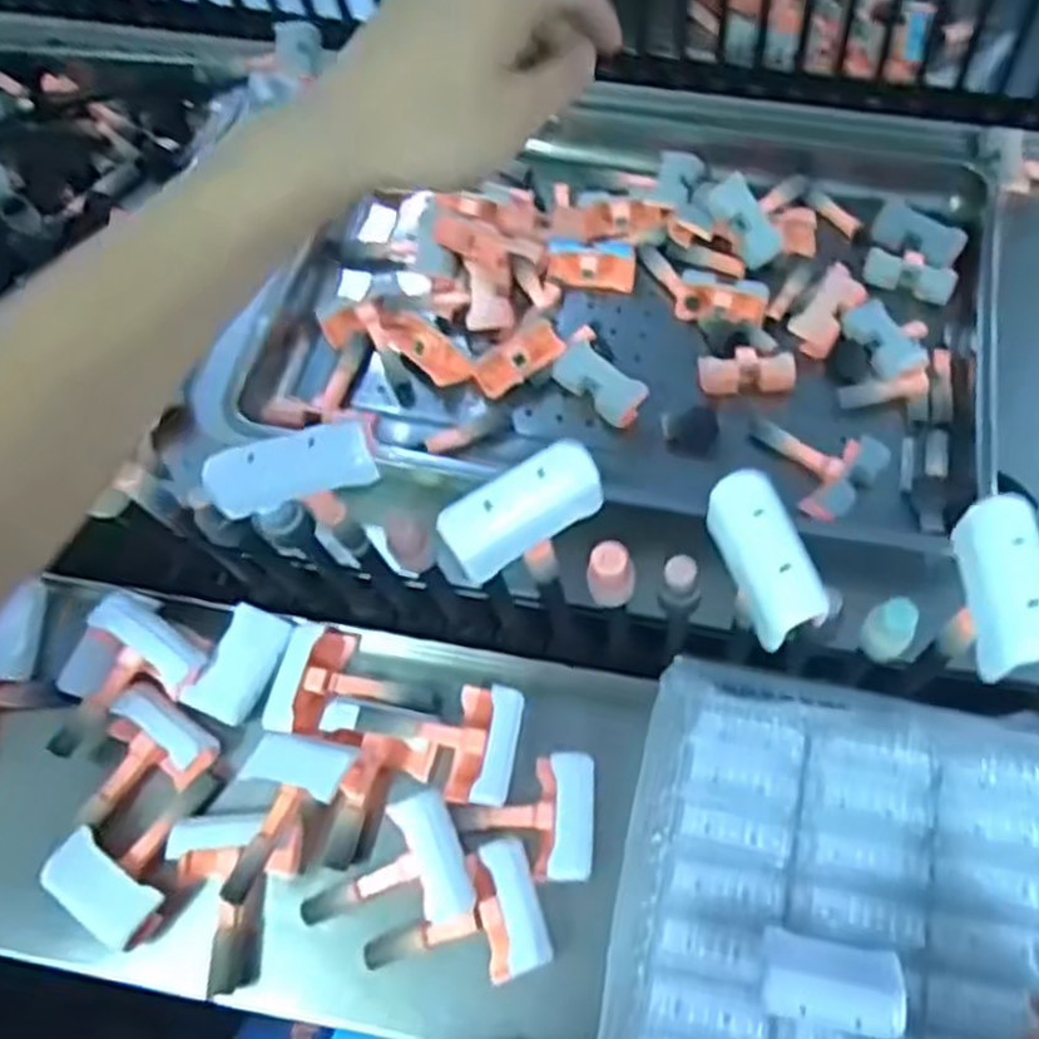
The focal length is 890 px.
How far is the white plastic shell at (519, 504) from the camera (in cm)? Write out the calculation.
Edges: (440, 563), (596, 465)
Actual size ≈ 8.7 cm
Apparent size = √((596 − 440)² + (563 − 465)²) = 184 px
Depth = focal length × actual size ÷ apparent size = 890 × 8.7 ÷ 184 = 42.1 cm
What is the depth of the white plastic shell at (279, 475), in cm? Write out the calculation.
Edges: (203, 492), (370, 448)
Actual size ≈ 8.2 cm
Apparent size = √((370 − 203)² + (492 − 448)²) = 173 px
Depth = focal length × actual size ÷ apparent size = 890 × 8.2 ÷ 173 = 42.2 cm
